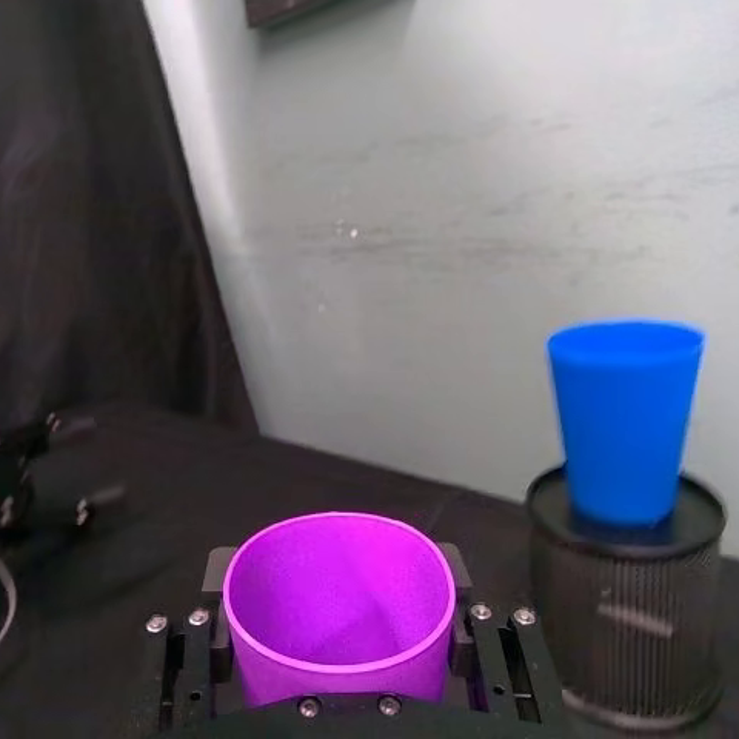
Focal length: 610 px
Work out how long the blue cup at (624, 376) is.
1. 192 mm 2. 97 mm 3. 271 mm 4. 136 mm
2
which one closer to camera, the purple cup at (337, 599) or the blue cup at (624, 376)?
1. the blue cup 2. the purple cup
2
